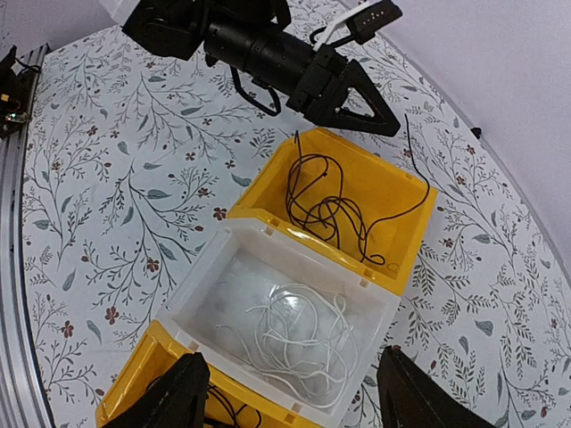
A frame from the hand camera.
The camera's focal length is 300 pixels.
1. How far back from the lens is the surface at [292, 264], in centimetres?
About 27.5 centimetres from the camera.
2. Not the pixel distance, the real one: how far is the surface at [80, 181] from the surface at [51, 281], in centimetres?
Roughly 14.0 centimetres in a straight line.
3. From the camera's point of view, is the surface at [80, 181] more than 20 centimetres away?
Yes
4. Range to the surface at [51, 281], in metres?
The depth is 0.284 metres.
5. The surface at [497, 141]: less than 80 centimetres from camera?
Yes
